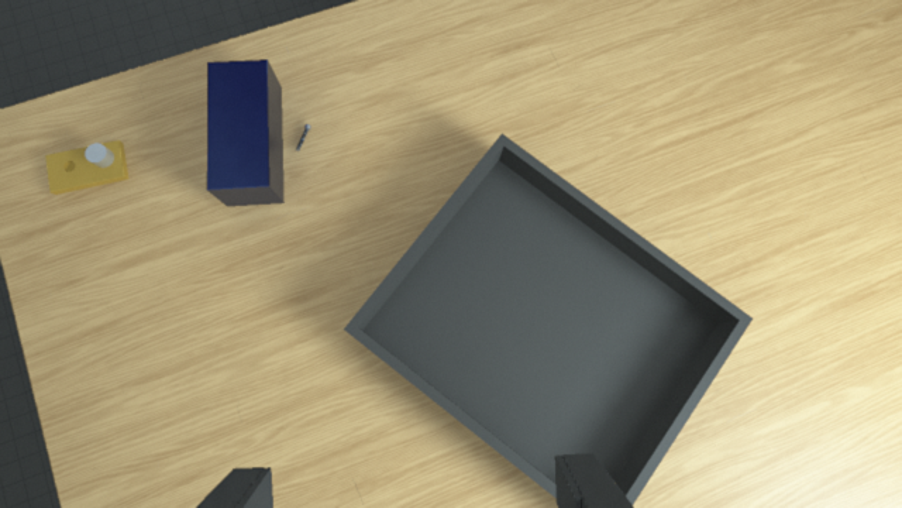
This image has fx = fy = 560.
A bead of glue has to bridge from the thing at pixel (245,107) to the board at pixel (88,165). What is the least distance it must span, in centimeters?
8.8

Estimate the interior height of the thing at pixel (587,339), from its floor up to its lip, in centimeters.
3.5

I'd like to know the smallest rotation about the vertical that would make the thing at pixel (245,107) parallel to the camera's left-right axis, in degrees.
86

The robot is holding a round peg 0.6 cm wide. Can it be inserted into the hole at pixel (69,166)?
Yes.

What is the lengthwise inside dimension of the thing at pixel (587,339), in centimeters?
24.7

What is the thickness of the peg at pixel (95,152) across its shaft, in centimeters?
1.8

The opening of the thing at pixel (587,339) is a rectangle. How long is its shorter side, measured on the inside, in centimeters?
19.9

